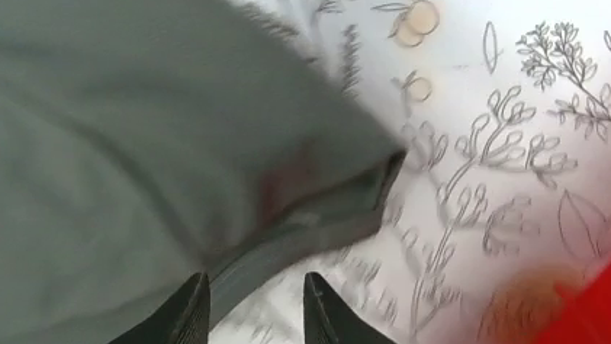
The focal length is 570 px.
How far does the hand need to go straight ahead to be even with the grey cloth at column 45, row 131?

approximately 5.2 cm

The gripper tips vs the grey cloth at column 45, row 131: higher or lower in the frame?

lower

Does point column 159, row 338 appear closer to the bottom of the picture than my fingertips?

yes

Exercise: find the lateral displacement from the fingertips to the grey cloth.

left: 6.6 cm

